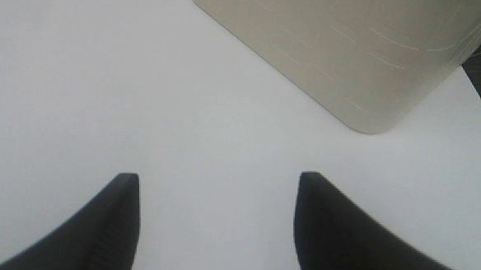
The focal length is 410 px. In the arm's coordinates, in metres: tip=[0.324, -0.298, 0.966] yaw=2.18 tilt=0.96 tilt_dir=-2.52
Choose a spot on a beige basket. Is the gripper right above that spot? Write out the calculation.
Beige basket: pixel (341, 19)
Spot straight below the gripper: below the image
Error right in the image ≈ 0.106 m
Error up in the image ≈ 0.203 m
Image right, in the arm's axes = (cos(yaw), sin(yaw)) = (cos(2.18), sin(2.18)) = (-0.572, 0.820)
Image up, in the arm's axes = (-sin(yaw), cos(yaw)) = (-0.820, -0.572)
Move = error right × image right + error up × image up = 0.106 × (-0.572, 0.820) + 0.203 × (-0.820, -0.572) = (-0.227, -0.029) m
Target = tip + move = (0.324, -0.298) + (-0.227, -0.029) = (0.097, -0.327) m
Length of the move = √((-0.227)² + (-0.029)²) = 0.229 m
Lined up (within 0.02 m)? 0.229 ≥ 0.02, so no
